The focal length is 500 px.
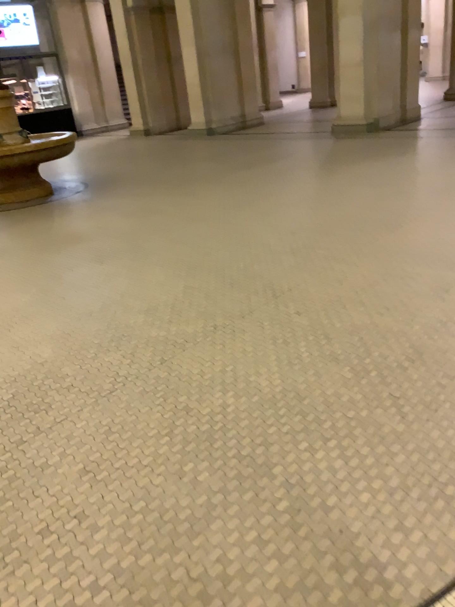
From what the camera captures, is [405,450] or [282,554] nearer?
[282,554]

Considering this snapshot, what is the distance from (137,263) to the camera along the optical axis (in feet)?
13.6

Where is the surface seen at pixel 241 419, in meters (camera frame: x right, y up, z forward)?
(0.06, -0.52, 2.12)

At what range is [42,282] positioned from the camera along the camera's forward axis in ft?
13.1

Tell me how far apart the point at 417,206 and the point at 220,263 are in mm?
2066

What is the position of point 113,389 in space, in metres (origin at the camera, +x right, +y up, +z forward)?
(-0.55, -0.45, 2.45)

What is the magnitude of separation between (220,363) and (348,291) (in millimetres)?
1070

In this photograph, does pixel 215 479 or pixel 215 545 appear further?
pixel 215 479

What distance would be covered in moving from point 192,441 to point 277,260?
2055 millimetres

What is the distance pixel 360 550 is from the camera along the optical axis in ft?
4.89

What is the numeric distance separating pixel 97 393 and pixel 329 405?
3.64ft

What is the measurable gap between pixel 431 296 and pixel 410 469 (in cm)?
145

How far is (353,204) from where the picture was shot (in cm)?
499

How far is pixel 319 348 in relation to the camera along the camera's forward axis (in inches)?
101

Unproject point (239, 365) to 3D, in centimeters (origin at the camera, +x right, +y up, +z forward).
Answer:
(7, -34, 252)

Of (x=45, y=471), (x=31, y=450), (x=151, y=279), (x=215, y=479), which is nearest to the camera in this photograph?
(x=215, y=479)

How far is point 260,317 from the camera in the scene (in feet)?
9.74

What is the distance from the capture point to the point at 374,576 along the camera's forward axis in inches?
55.4

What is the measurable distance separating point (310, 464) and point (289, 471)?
0.28ft

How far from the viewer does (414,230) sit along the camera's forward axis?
4.10 meters

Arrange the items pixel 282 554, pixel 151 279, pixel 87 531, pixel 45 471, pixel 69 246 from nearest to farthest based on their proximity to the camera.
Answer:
pixel 282 554, pixel 87 531, pixel 45 471, pixel 151 279, pixel 69 246

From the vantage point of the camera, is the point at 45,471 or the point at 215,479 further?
the point at 45,471

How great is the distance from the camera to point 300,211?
496cm
